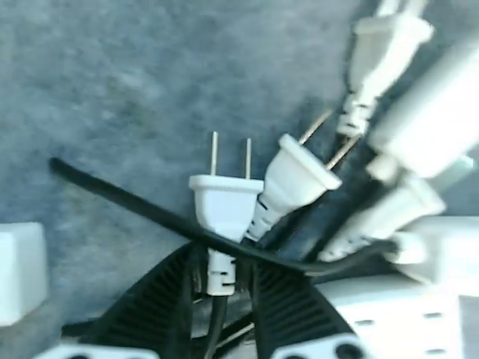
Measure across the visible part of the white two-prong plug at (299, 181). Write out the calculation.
True size ≈ 2.2 cm
Endpoints: (279, 151), (312, 202)
Apparent size = √((312 - 279)² + (202 - 151)²) = 61 px
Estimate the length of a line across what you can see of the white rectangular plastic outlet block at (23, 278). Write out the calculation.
True size ≈ 3.4 cm
Endpoints: (23, 223), (23, 316)
Apparent size = 316 - 223 = 93 px
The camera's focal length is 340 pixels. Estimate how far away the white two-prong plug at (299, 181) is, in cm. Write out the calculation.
Distance from the camera = focal length × true size / apparent size = 340 × 2.2 / 61 = 12.3 cm
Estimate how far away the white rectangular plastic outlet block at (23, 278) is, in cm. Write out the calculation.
Distance from the camera = focal length × true size / apparent size = 340 × 3.4 / 93 = 12.4 cm
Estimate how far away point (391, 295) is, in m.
0.129
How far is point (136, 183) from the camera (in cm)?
12.6
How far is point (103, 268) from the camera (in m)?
0.128
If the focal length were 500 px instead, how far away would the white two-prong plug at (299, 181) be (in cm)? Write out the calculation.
Distance from the camera = focal length × true size / apparent size = 500 × 2.2 / 61 = 18.0 cm
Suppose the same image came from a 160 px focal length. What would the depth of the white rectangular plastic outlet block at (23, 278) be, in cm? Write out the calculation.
Distance from the camera = focal length × true size / apparent size = 160 × 3.4 / 93 = 5.8 cm
